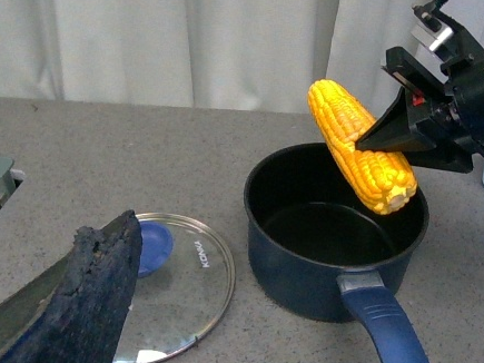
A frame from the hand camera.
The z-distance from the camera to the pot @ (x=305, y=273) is 35 cm.
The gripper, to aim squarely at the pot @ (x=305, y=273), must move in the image down.
